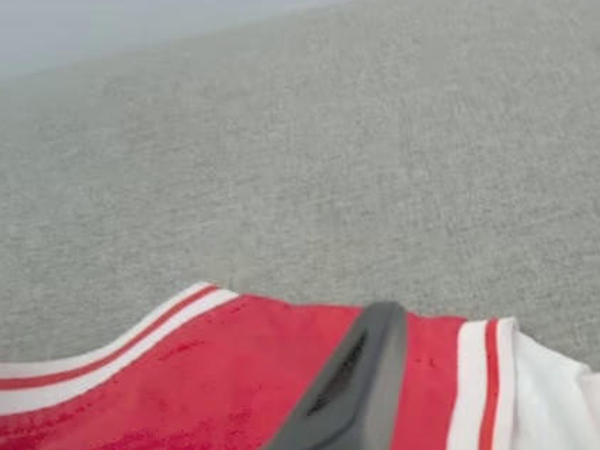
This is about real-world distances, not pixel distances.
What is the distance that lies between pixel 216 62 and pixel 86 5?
26.7 centimetres

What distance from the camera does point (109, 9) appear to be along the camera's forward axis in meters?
0.63

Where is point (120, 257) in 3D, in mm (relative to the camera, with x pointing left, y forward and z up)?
(62, 288, -13)

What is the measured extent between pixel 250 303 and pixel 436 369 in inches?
2.83

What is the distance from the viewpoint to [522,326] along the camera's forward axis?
0.676ft

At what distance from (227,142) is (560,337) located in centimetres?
18.0

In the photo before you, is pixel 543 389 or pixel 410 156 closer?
pixel 543 389

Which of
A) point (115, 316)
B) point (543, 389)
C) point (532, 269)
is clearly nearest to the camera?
point (543, 389)

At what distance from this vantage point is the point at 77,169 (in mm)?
347

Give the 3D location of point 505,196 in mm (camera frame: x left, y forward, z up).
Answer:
(-73, 249, 12)

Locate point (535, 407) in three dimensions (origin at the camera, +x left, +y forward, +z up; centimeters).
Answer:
(-6.0, 17.5, -4.8)

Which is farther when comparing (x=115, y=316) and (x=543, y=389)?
(x=115, y=316)

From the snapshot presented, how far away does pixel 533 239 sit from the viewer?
0.754 ft

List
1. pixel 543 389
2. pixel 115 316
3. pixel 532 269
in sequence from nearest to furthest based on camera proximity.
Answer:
1. pixel 543 389
2. pixel 532 269
3. pixel 115 316

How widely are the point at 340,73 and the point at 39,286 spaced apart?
15.6cm

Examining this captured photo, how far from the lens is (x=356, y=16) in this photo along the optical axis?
401mm

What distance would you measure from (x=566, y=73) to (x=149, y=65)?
23.2cm

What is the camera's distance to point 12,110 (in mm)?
427

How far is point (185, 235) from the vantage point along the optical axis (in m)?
0.29

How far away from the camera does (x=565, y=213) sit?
0.23 meters

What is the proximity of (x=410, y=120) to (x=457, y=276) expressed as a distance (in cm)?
9.4

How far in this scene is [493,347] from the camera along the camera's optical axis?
7.55 inches
